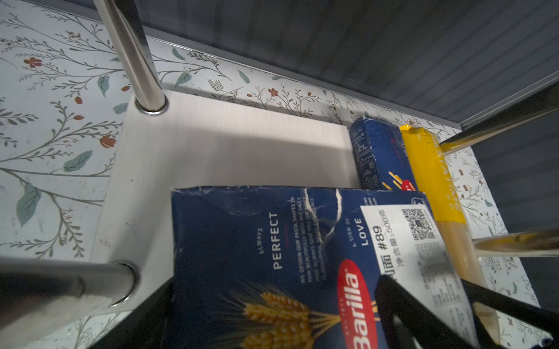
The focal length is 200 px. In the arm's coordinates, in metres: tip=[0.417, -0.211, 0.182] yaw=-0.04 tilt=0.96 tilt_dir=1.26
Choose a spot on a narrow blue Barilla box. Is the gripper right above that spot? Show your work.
Narrow blue Barilla box: at (378, 154)
Where the gripper would land: (277, 287)
Error right in the image ≈ 0.161 m
Error up in the image ≈ 0.137 m
Image right, in the arm's axes = (cos(yaw), sin(yaw)) = (cos(-0.04), sin(-0.04)) = (0.999, -0.040)
Image up, in the arm's axes = (-sin(yaw), cos(yaw)) = (0.040, 0.999)
Move = error right * image right + error up * image up = 0.161 * (0.999, -0.040) + 0.137 * (0.040, 0.999) = (0.166, 0.130) m
Target = tip + move = (0.417, -0.211) + (0.166, 0.130) = (0.583, -0.081) m
Distance to move = sqrt(0.166^2 + 0.130^2) = 0.211 m
Lined up (within 0.02 m)? 0.211 >= 0.02, so no
